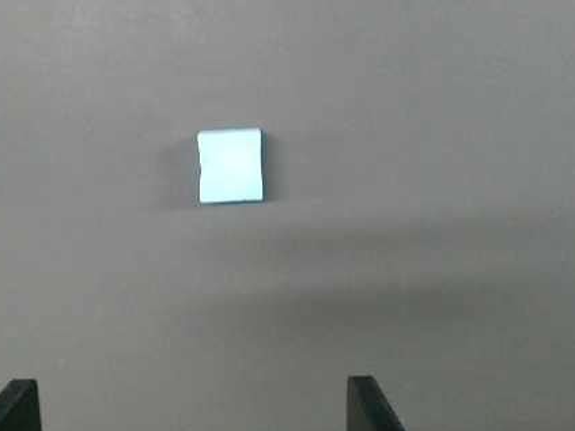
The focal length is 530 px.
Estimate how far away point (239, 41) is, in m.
0.510
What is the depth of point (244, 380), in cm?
58.1
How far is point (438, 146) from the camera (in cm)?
52.6
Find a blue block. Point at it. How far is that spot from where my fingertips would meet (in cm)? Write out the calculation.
Where the fingertips would meet: pixel (195, 411), depth ~ 16.4 cm
Blue block: pixel (231, 178), depth ~ 48.1 cm
Ahead = object depth - fingertip depth = 48.1 - 16.4 = 31.7 cm
Right of the fingertips ~ 1.3 cm
Down from the fingertips ~ -9.3 cm
Straight-line distance = sqrt(ahead**2 + right**2 + down**2) = sqrt(31.7**2 + 1.3**2 + (-9.3)**2) = 33.1 cm
